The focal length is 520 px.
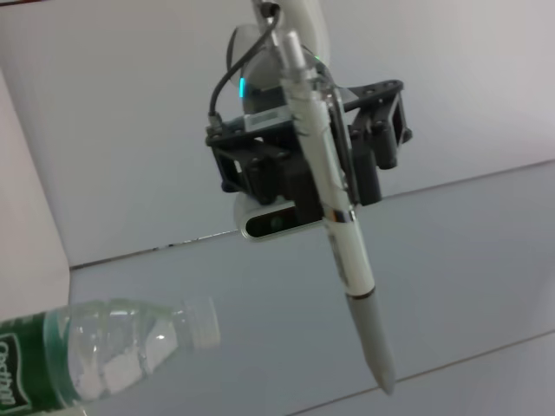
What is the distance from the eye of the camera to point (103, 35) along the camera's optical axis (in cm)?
75.7

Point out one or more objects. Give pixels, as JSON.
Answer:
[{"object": "pen", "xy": [334, 199]}]

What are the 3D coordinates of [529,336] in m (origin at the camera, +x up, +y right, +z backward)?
(-0.163, 0.314, -0.677)

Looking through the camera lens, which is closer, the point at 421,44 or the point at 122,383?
the point at 122,383

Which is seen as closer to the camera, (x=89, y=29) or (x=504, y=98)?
(x=89, y=29)

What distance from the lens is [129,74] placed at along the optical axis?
785mm

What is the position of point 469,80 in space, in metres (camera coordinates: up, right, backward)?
(0.231, 0.332, -0.946)

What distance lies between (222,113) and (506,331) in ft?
1.700

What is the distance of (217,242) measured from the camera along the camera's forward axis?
92.2 centimetres

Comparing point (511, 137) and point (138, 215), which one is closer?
point (138, 215)

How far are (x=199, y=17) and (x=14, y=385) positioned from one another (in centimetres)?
61.9

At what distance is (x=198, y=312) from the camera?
329 mm

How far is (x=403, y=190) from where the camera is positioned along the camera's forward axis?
1.003 meters

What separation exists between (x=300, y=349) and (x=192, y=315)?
380 millimetres

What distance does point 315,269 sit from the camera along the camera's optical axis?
829 mm

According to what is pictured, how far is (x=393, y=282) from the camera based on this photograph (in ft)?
2.579

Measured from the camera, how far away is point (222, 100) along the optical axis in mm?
833

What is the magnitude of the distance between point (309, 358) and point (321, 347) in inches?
0.92
